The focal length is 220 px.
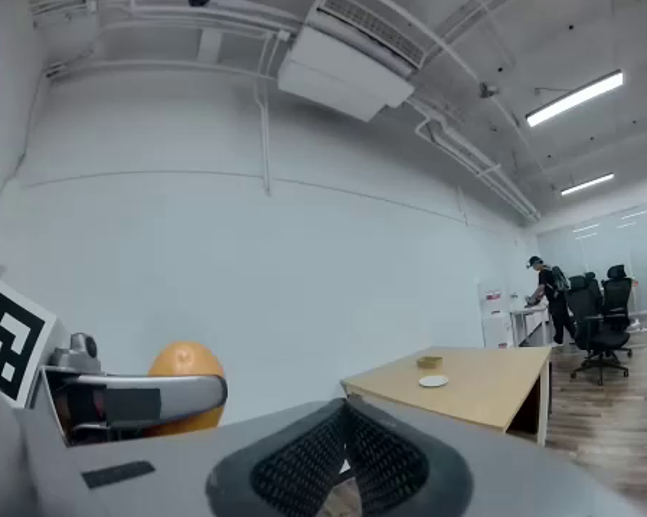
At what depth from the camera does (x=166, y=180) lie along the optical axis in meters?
1.08

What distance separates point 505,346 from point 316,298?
7.346 ft

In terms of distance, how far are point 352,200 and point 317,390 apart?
1349 mm

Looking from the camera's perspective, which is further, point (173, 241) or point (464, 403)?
point (173, 241)

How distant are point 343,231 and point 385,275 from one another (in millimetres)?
468

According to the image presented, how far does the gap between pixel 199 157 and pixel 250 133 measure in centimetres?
39.3

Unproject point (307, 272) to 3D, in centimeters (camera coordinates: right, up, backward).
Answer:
(-9.7, -8.7, -132.3)

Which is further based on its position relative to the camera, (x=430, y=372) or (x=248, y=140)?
(x=248, y=140)

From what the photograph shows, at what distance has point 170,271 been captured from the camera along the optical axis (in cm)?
98.5

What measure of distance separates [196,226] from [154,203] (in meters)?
0.27

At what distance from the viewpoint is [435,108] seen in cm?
170.8

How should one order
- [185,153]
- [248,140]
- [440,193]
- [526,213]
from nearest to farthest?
[185,153], [248,140], [440,193], [526,213]

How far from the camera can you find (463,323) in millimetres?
1962

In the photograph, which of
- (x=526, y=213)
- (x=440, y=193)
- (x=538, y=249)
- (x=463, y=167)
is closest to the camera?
(x=440, y=193)

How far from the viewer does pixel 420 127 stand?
5.679ft

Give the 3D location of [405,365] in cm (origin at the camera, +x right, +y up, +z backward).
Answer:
(54.8, -71.6, -128.7)

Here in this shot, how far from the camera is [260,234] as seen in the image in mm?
1255

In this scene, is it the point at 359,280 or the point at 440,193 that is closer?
the point at 359,280

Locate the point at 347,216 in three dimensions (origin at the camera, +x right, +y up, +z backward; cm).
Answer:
(17.6, 30.8, -158.8)

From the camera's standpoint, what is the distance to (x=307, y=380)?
3.716ft

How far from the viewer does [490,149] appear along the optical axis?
3.06 meters

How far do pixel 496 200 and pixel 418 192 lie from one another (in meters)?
2.77

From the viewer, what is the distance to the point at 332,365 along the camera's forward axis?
1224 millimetres
